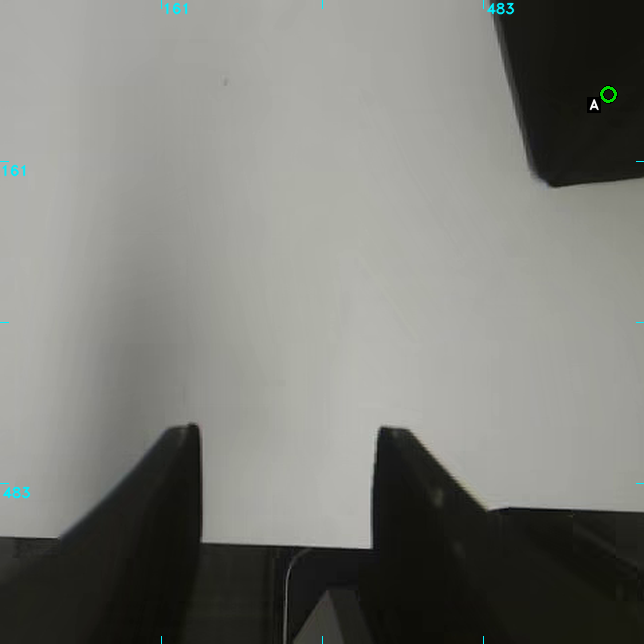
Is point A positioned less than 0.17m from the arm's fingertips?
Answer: no
